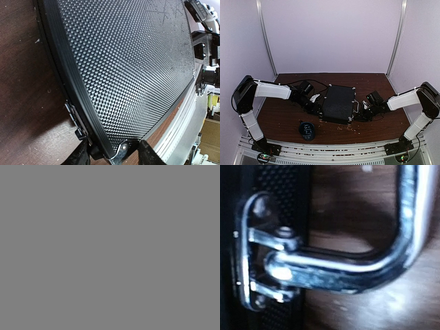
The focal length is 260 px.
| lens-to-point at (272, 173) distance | 7 centimetres |
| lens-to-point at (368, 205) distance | 7 centimetres |
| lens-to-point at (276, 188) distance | 7 centimetres |
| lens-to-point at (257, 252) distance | 7 centimetres |
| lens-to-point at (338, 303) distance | 9 centimetres |
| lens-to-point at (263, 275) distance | 7 centimetres |
